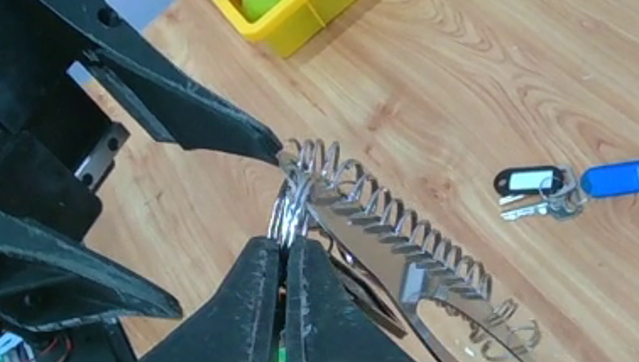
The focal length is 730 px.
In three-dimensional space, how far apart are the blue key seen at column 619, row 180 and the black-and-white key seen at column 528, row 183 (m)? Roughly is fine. 0.06 m
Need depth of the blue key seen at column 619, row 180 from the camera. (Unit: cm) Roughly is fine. 49 cm
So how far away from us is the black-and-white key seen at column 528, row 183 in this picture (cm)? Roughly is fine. 51 cm
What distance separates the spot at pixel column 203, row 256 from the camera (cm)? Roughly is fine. 62 cm
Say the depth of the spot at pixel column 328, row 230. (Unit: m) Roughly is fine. 0.16 m
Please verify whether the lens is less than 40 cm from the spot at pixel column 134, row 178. no
